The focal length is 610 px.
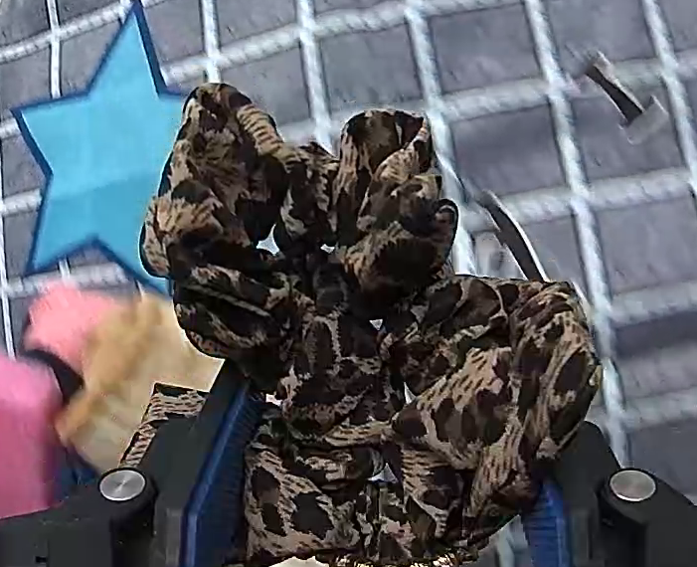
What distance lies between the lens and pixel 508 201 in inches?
7.74

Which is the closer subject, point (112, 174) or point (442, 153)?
point (442, 153)

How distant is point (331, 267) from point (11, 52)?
25.6 centimetres

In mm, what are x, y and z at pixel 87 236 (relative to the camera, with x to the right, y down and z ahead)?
(-112, -18, 246)

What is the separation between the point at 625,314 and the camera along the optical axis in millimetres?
184

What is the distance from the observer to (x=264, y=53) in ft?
0.72

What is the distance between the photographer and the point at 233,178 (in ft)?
0.32

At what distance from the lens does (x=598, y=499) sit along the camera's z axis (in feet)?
0.25

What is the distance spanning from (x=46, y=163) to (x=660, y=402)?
0.879ft

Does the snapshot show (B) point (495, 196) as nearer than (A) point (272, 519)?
No

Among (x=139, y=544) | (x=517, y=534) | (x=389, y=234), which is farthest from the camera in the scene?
(x=517, y=534)

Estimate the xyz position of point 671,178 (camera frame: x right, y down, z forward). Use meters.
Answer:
(0.106, -0.032, 0.180)

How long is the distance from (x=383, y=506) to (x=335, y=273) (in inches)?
1.57

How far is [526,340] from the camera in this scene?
92mm

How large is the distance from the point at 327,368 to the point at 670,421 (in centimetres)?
14.1

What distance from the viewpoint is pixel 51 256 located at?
25.2 cm

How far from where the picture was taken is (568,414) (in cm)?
8.2

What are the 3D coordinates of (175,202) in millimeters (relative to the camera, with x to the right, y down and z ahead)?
(-28, -13, 95)

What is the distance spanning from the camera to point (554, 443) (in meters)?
0.08

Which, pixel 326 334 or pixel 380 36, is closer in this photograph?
pixel 326 334

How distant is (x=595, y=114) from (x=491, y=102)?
0.117 ft

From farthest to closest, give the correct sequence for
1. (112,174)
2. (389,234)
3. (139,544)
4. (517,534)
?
(112,174)
(517,534)
(389,234)
(139,544)
